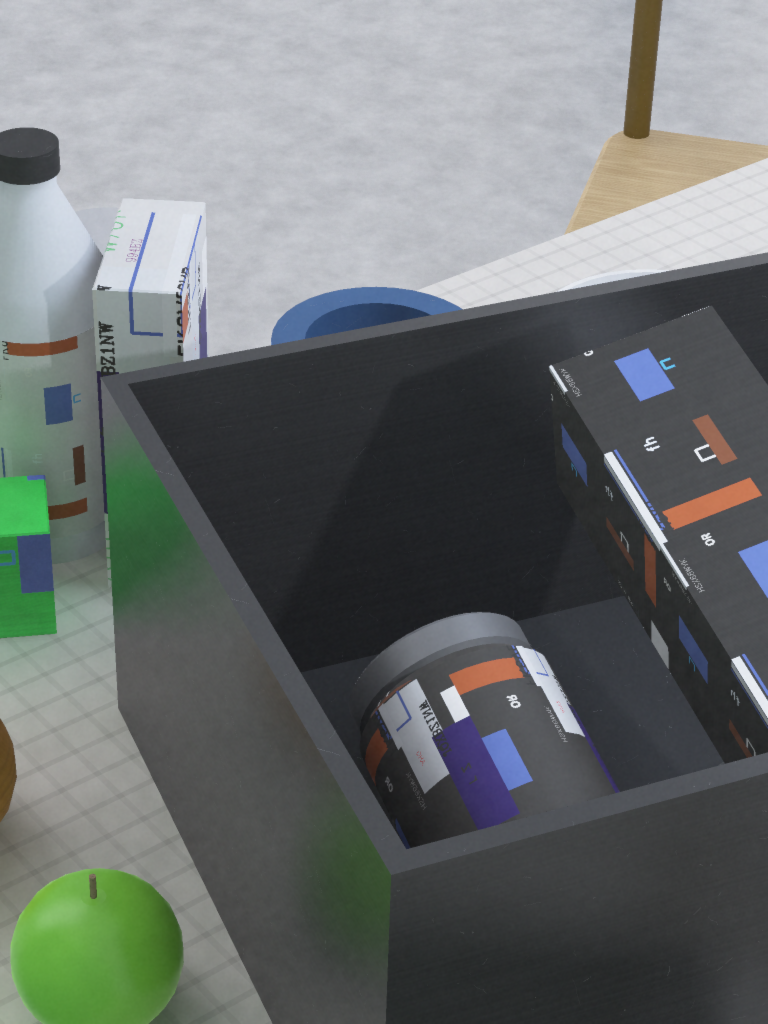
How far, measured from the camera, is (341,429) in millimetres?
964

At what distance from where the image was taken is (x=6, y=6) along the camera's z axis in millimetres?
3861

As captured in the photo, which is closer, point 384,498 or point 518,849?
point 518,849

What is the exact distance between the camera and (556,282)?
4.372 feet

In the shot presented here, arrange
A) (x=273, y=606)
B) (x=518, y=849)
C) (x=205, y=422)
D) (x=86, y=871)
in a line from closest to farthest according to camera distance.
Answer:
1. (x=518, y=849)
2. (x=86, y=871)
3. (x=205, y=422)
4. (x=273, y=606)

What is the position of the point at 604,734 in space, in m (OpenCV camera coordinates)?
(0.095, 0.096, 1.001)

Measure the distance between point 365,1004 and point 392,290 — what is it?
554 millimetres

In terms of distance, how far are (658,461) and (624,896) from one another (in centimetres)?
18.7

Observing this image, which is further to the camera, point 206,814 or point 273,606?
point 273,606

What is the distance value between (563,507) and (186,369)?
205mm

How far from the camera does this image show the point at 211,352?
296.5cm

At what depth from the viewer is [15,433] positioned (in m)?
1.055

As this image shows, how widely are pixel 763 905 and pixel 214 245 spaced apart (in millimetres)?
2509

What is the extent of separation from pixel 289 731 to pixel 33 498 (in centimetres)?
31.7

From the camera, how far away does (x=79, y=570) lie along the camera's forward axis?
109.3cm

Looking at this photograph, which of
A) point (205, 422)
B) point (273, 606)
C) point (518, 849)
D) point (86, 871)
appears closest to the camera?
point (518, 849)

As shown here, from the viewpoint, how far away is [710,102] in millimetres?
3622

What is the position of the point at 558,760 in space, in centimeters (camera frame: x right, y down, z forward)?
(6.2, 8.8, 81.9)

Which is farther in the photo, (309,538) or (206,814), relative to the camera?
(309,538)

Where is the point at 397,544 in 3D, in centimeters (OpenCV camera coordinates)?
(0.6, 1.4, 101.1)

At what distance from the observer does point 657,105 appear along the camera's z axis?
11.836 feet

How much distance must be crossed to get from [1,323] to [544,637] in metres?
0.282

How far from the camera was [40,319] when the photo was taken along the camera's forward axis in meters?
1.021
